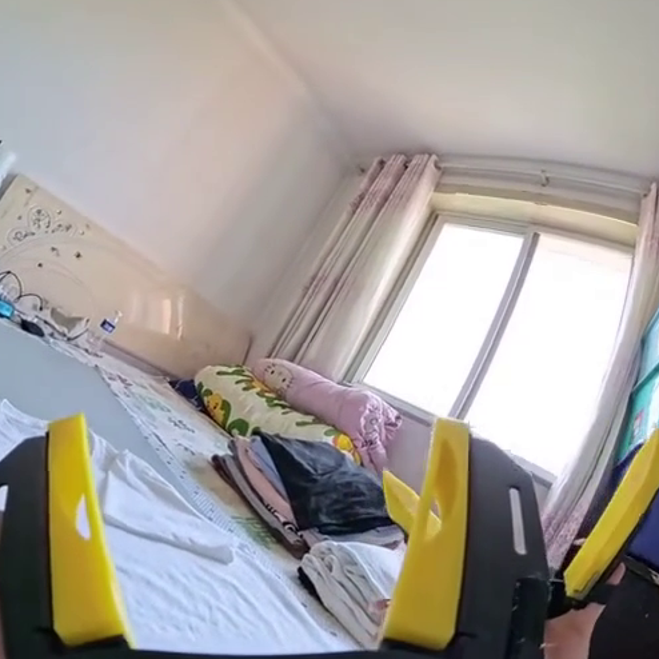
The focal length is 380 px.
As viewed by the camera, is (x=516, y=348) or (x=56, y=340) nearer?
(x=56, y=340)

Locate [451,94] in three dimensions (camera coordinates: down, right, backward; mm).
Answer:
(-1820, 989, -2583)

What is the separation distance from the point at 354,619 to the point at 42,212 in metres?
2.522

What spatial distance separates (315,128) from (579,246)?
8.031ft

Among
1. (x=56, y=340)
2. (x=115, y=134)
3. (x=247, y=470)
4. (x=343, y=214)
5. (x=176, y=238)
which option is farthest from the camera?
(x=343, y=214)

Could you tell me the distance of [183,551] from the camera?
0.456 metres

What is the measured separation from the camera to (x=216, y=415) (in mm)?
1965

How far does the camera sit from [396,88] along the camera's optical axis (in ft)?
9.081

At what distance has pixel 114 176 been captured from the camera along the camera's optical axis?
7.037 ft

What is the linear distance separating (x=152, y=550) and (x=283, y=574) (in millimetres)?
284

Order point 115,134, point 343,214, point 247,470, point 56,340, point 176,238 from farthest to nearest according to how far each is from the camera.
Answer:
point 343,214 > point 176,238 > point 115,134 > point 56,340 > point 247,470

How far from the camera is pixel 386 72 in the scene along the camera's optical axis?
2661mm

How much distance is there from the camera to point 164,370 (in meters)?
2.591

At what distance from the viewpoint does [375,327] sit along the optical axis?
9.901ft

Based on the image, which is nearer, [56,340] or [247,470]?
[247,470]

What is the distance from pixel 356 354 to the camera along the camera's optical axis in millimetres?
2952

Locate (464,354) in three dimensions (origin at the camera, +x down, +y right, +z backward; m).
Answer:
(0.150, 0.970, -2.619)

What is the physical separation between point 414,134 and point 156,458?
3.346m

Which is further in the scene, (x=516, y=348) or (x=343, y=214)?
(x=343, y=214)

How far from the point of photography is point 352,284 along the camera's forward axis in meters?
2.950

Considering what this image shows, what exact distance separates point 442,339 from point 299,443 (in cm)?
191.0

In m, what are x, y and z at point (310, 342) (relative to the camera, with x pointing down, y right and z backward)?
(0.094, -0.148, -2.894)

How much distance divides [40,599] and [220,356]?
3.148 m
